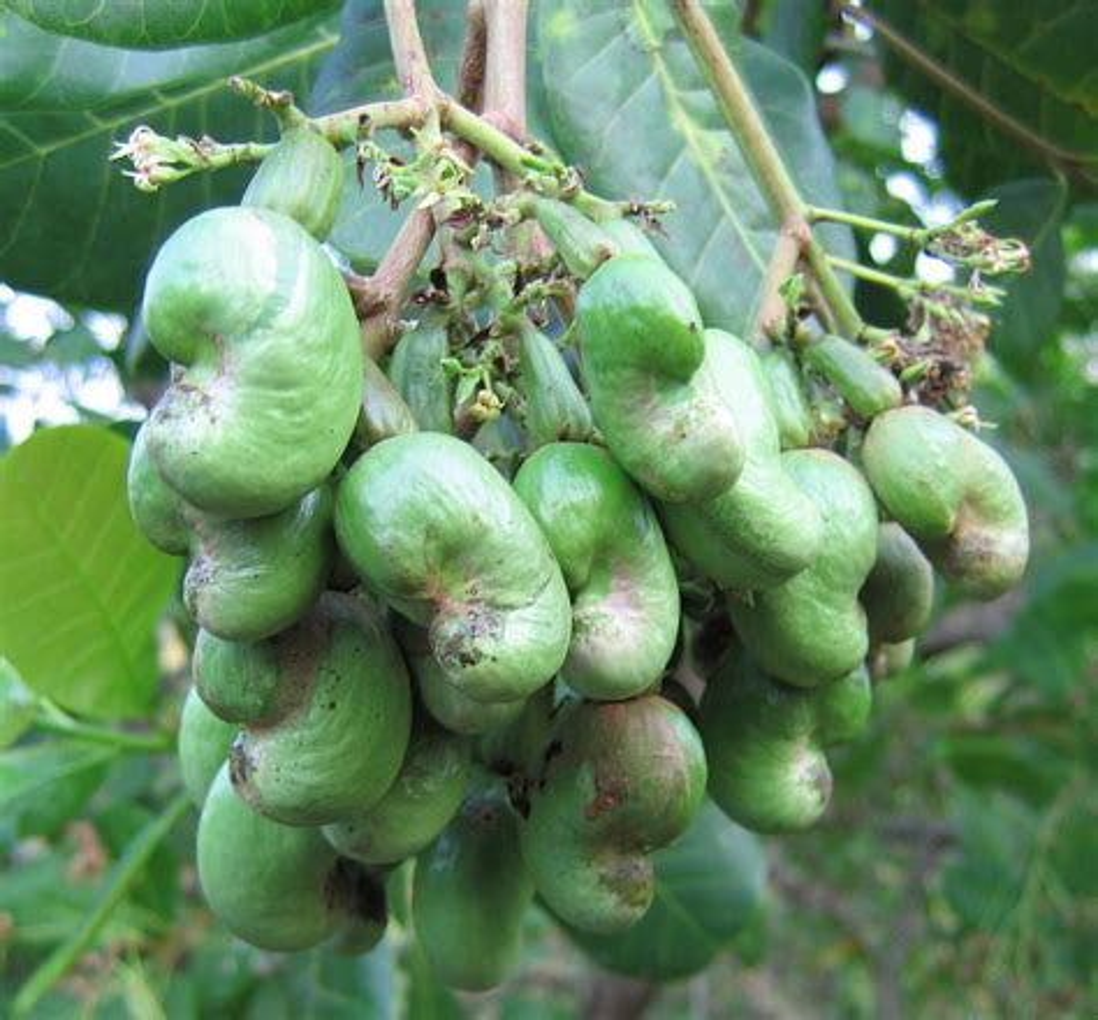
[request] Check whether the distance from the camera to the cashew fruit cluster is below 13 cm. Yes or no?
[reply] No.
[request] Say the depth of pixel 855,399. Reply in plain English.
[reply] 33.2 cm from the camera.
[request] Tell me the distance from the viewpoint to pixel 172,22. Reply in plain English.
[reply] About 35.2 cm from the camera.
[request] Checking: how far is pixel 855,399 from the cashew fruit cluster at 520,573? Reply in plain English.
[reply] Close to 8.1 cm.
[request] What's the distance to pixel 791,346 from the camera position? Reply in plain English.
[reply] I'd estimate 33.9 cm.
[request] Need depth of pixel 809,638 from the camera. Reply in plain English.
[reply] It's about 31.0 cm away.
